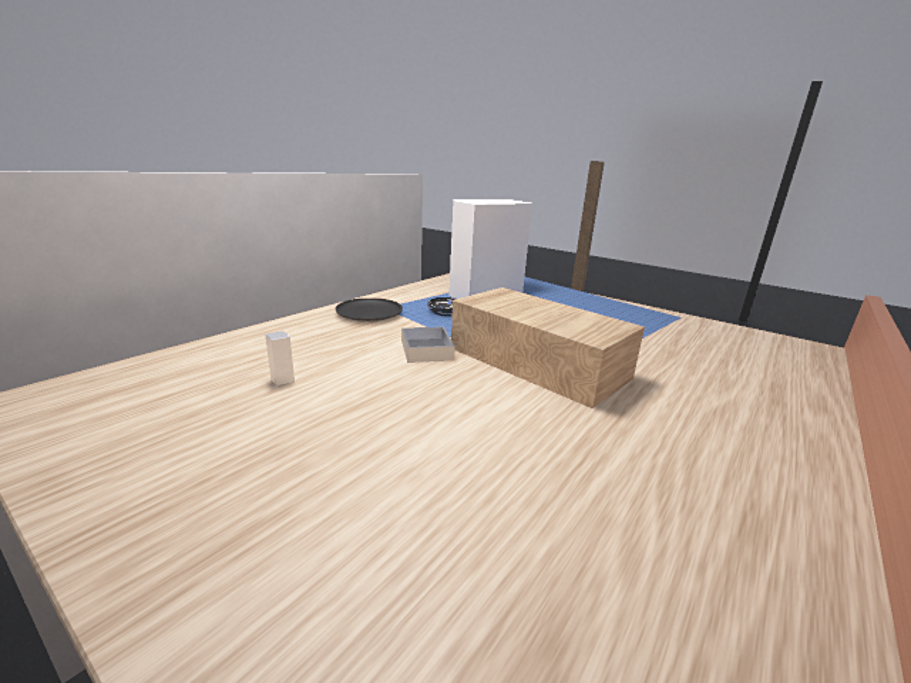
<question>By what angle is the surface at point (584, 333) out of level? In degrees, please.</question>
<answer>0</answer>
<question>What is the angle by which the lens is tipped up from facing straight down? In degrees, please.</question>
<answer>68</answer>
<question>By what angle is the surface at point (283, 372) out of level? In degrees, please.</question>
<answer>90</answer>
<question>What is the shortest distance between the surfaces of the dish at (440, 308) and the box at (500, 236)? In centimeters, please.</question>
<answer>3.1</answer>
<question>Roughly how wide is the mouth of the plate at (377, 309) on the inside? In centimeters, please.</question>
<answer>12.4</answer>
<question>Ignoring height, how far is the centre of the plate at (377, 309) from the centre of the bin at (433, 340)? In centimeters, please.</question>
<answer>20.8</answer>
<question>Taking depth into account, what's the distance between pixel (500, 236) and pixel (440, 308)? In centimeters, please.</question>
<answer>21.4</answer>
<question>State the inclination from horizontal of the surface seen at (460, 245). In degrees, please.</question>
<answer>90</answer>
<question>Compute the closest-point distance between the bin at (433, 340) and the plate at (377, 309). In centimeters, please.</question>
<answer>9.0</answer>
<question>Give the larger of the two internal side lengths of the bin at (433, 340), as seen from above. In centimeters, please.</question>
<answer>7.8</answer>
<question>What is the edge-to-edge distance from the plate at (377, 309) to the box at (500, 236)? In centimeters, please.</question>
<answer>14.6</answer>
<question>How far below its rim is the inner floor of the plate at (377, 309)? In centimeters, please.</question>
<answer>1.1</answer>
